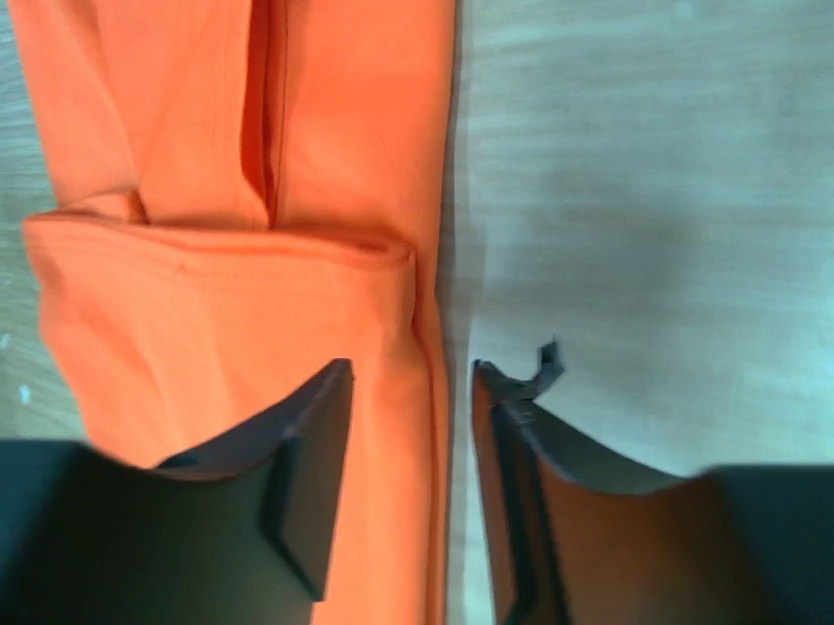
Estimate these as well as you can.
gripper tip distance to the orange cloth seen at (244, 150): 3.8in.
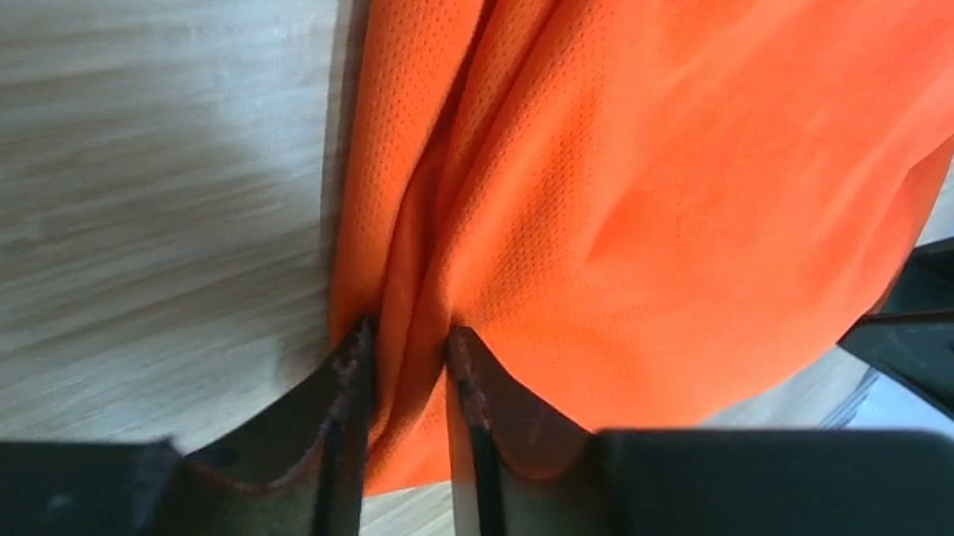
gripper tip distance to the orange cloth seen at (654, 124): 3.0in.
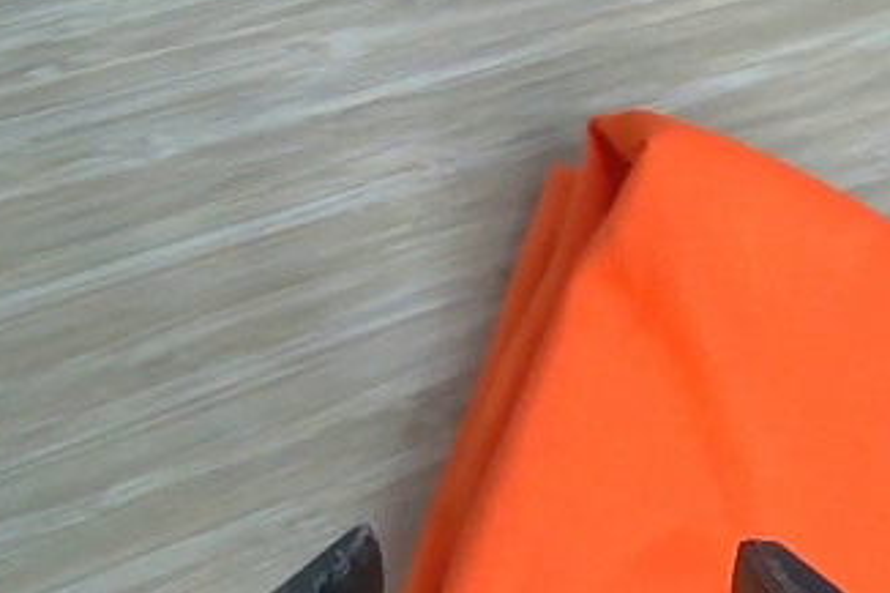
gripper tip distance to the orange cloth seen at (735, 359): 4.5in.
